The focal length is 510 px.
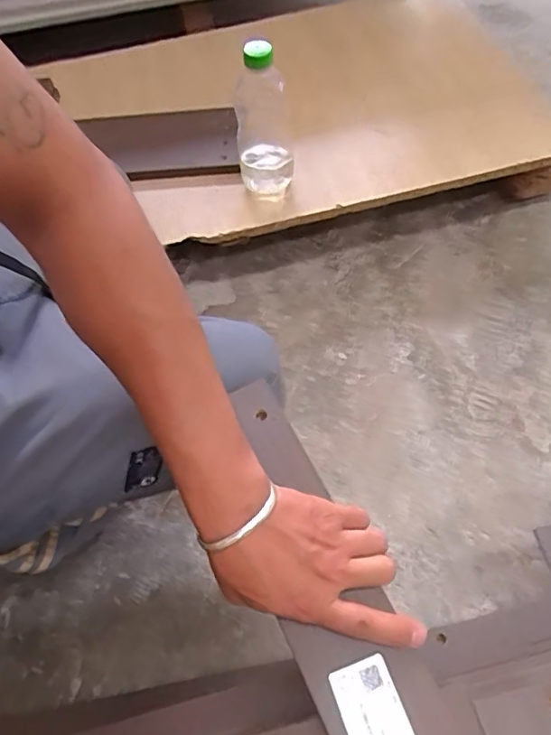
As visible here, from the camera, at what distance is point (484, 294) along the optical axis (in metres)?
0.85

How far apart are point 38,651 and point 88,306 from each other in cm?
53.1

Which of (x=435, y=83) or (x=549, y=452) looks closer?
(x=549, y=452)

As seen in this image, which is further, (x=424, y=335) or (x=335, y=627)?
(x=424, y=335)

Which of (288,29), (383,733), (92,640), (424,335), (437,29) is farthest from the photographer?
(288,29)

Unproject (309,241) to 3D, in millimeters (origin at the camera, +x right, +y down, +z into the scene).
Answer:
(61, -227, 918)

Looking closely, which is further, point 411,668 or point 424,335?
point 424,335

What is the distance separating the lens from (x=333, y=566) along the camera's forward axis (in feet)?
1.20

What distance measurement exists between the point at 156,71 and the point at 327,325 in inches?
24.34

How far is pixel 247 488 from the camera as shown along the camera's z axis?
34.4cm

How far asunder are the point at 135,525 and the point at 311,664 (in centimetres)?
39.8

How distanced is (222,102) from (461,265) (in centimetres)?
50.4

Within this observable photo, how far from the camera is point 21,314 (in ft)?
1.80

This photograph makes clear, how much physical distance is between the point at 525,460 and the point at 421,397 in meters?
0.16

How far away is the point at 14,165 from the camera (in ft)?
0.96

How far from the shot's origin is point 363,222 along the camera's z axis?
2.973 ft

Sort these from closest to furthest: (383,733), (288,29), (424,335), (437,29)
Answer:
(383,733) < (424,335) < (437,29) < (288,29)

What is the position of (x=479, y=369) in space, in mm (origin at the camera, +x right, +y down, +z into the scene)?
(311, 3, 778)

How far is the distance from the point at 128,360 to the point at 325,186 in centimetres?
59.6

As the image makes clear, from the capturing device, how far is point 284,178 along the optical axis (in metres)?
0.82

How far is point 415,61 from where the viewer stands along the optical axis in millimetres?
931

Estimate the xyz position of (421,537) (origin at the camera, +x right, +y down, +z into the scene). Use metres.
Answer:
(0.189, 0.220, 0.660)

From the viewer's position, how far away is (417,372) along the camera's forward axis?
77.9cm
